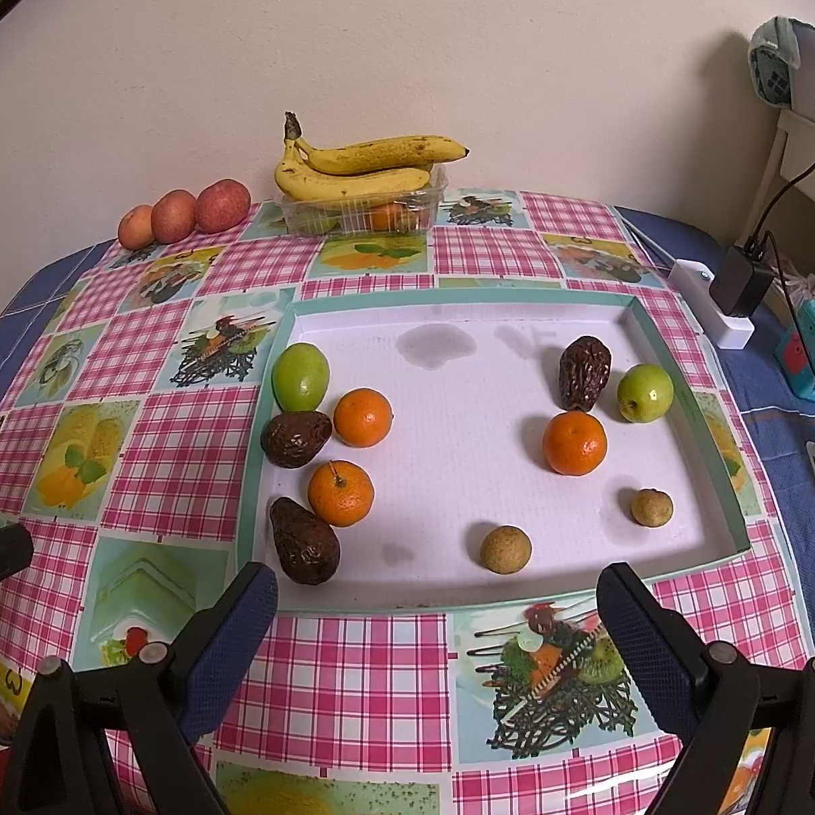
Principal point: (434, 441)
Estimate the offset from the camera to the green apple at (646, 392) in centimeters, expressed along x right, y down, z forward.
(13.8, -3.9, 24.1)
